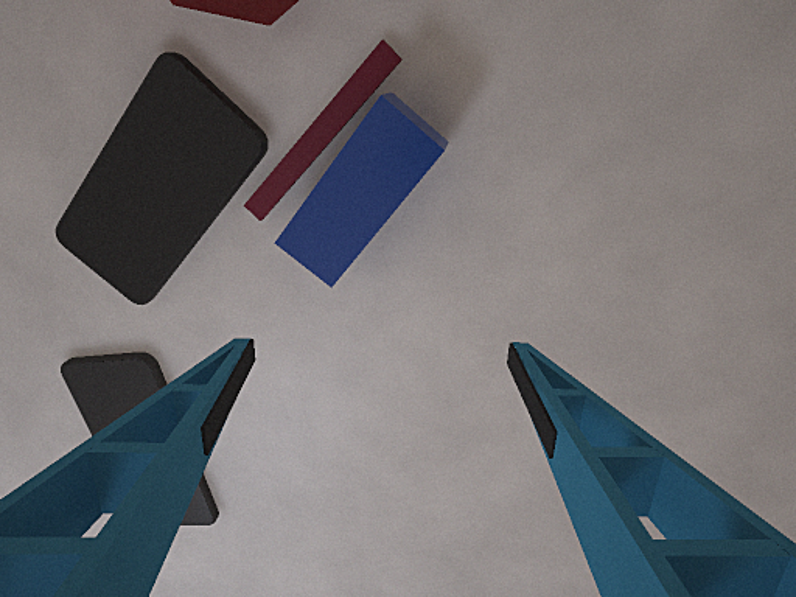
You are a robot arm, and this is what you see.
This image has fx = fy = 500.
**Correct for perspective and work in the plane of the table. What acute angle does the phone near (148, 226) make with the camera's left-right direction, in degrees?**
47

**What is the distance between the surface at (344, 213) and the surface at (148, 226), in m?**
0.129

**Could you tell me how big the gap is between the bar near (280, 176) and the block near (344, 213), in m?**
0.007

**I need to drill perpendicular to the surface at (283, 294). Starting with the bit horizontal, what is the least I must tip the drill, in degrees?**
90

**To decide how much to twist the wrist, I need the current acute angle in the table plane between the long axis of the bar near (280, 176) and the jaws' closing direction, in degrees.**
47

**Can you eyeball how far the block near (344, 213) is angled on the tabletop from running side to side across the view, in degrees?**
51

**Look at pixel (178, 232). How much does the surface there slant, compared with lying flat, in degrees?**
0

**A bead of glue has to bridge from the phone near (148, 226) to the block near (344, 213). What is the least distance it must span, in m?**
0.035

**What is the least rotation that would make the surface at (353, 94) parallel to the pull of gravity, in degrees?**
90

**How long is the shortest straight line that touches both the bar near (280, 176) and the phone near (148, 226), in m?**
0.008

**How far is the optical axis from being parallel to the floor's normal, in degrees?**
26

